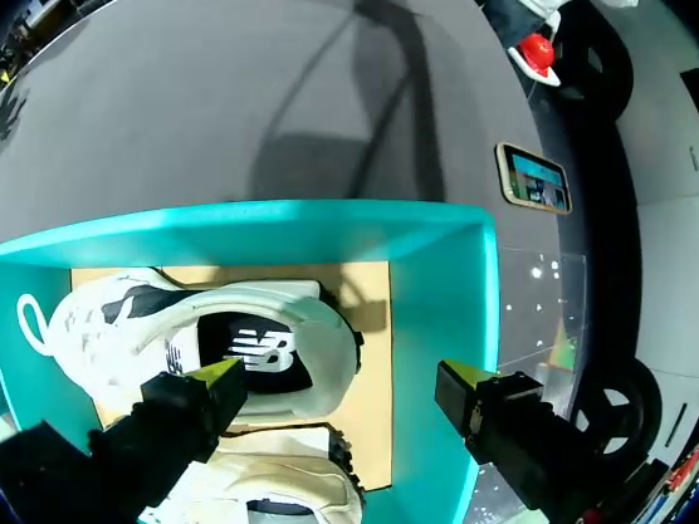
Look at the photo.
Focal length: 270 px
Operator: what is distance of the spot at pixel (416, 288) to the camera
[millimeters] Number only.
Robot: 189
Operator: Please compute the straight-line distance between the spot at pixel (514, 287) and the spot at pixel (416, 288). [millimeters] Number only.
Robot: 179
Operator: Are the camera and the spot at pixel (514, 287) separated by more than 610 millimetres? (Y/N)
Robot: N
